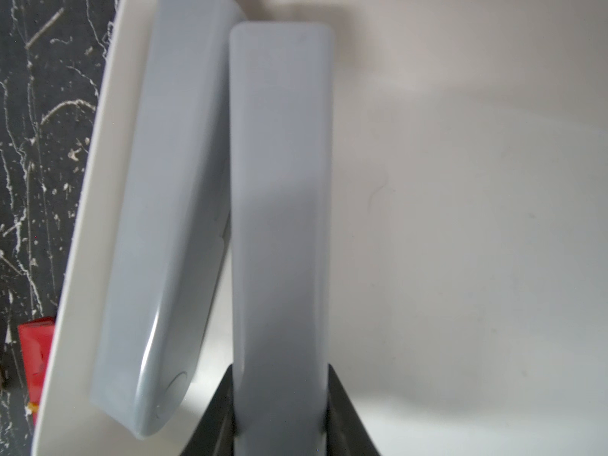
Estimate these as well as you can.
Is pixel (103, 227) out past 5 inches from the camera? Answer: nope
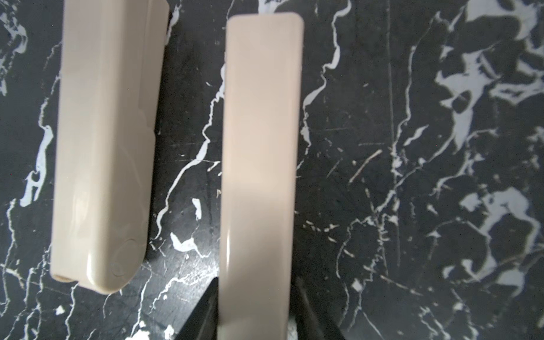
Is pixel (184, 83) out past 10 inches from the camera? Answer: nope
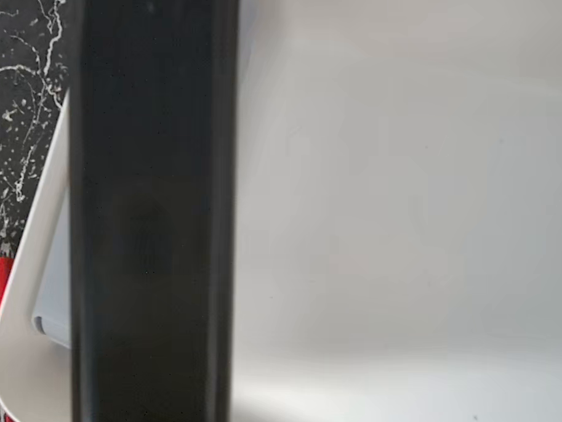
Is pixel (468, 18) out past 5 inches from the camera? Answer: yep
